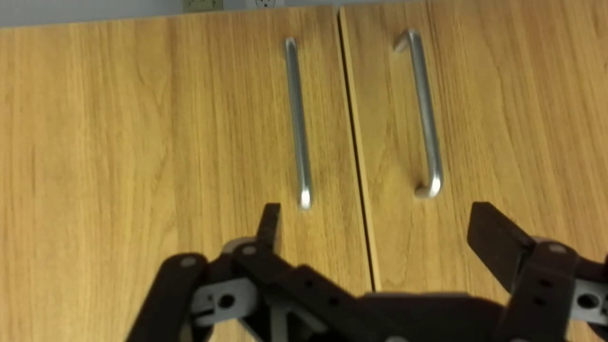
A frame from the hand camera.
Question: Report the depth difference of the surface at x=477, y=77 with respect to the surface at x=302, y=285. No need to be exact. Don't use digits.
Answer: Fifteen centimetres.

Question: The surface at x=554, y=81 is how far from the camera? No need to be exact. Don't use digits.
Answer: Twenty-five centimetres.

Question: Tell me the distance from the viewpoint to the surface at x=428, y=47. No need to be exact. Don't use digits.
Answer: Twenty-four centimetres.

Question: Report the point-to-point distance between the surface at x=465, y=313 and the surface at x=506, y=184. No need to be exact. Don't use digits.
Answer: Seventeen centimetres.

